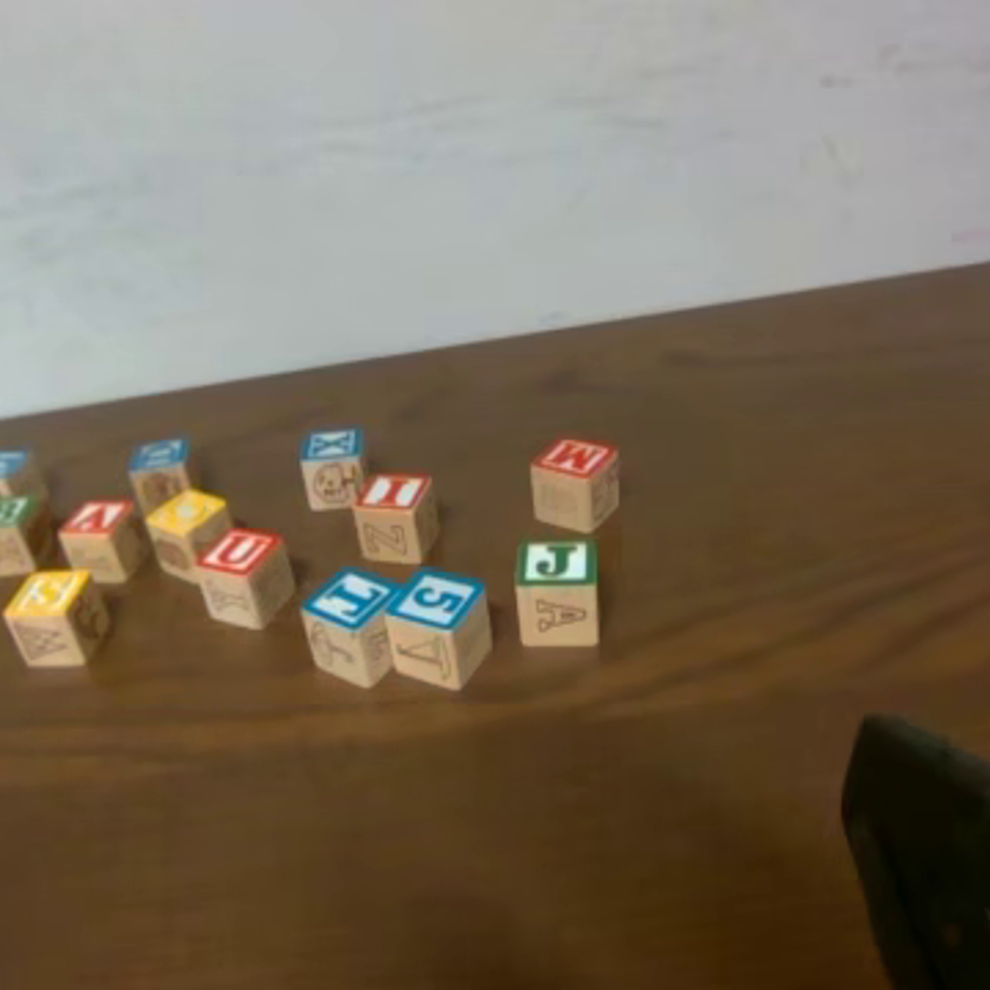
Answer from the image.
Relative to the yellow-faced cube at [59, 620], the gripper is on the right.
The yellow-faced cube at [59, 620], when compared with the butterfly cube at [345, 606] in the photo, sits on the left.
